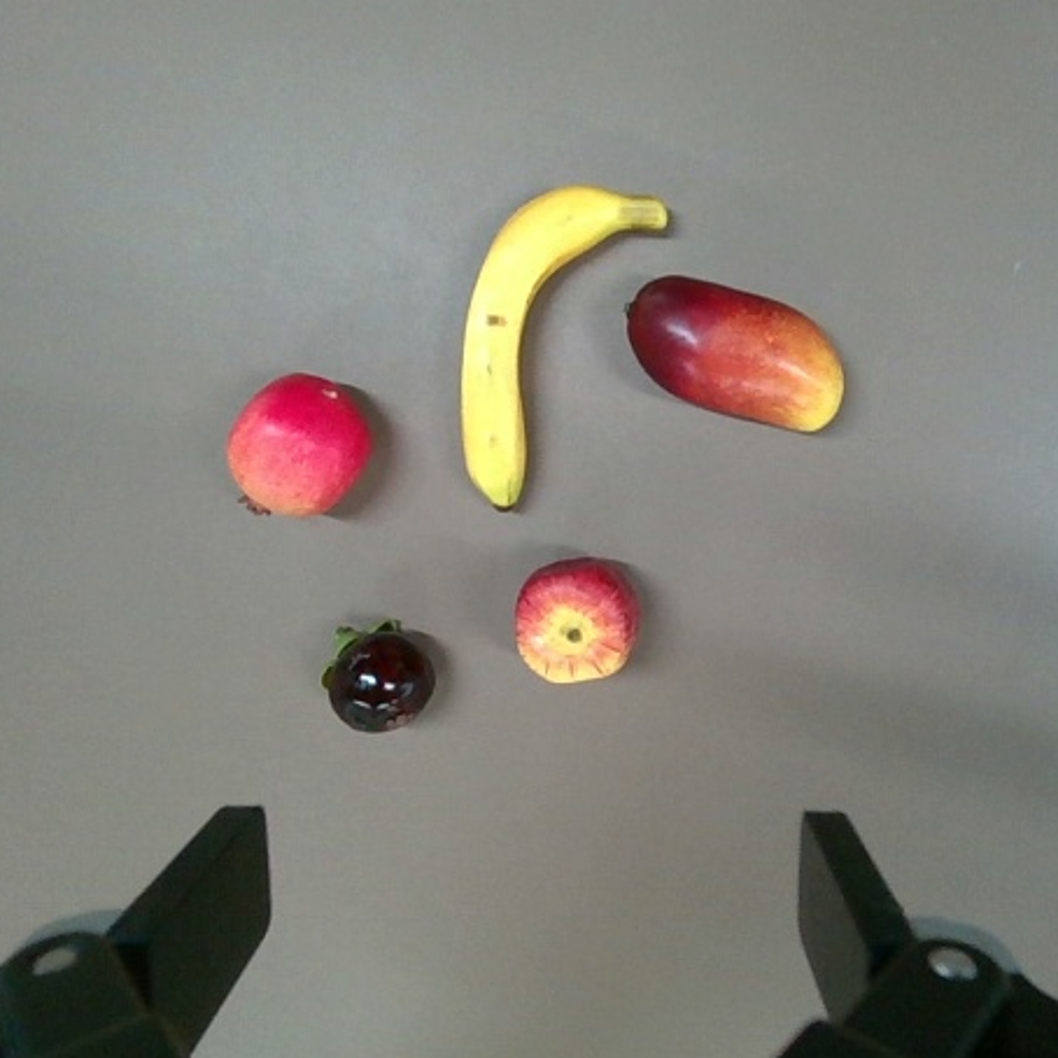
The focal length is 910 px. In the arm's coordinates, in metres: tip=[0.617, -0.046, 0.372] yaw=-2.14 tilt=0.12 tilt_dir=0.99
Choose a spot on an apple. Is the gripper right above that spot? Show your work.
Apple: at (574, 604)
Spot straight below the gripper: (647, 565)
Gap right in the picture ~ -0.035 m
Gap up in the picture ~ -0.013 m
Picture right, in the arm's axes = (cos(yaw), sin(yaw)) = (cos(-2.14), sin(-2.14)) = (-0.539, -0.842)
Picture up, in the arm's axes = (-sin(yaw), cos(yaw)) = (0.842, -0.539)
Move = gap right * picture right + gap up * picture up = -0.035 * (-0.539, -0.842) + (-0.013) * (0.842, -0.539) = (0.008, 0.036) m
Target = tip + move = (0.617, -0.046) + (0.008, 0.036) = (0.625, -0.010) m
Length of the move = sqrt(0.008**2 + 0.036**2) = 0.037 m
Lined up (within 0.02 m)? 0.037 >= 0.02, so no
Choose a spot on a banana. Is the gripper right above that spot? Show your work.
Banana: at (565, 220)
Spot straight below the gripper: (647, 565)
Gap right in the picture ~ -0.040 m
Gap up in the picture ~ 0.192 m
Picture right, in the arm's axes = (cos(yaw), sin(yaw)) = (cos(-2.14), sin(-2.14)) = (-0.539, -0.842)
Picture up, in the arm's axes = (-sin(yaw), cos(yaw)) = (0.842, -0.539)
Move = gap right * picture right + gap up * picture up = -0.040 * (-0.539, -0.842) + 0.192 * (0.842, -0.539) = (0.183, -0.070) m
Target = tip + move = (0.617, -0.046) + (0.183, -0.070) = (0.800, -0.116) m
Length of the move = sqrt(0.183**2 + (-0.070)**2) = 0.196 m
Lined up (within 0.02 m)? 0.196 >= 0.02, so no
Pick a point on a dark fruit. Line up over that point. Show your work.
Dark fruit: at (378, 681)
Spot straight below the gripper: (647, 565)
Gap right in the picture ~ -0.150 m
Gap up in the picture ~ -0.060 m
Picture right, in the arm's axes = (cos(yaw), sin(yaw)) = (cos(-2.14), sin(-2.14)) = (-0.539, -0.842)
Picture up, in the arm's axes = (-sin(yaw), cos(yaw)) = (0.842, -0.539)
Move = gap right * picture right + gap up * picture up = -0.150 * (-0.539, -0.842) + (-0.060) * (0.842, -0.539) = (0.030, 0.159) m
Target = tip + move = (0.617, -0.046) + (0.030, 0.159) = (0.647, 0.113) m
Length of the move = sqrt(0.030**2 + 0.159**2) = 0.162 m
Already lined up (within 0.02 m)? 0.162 >= 0.02, so no
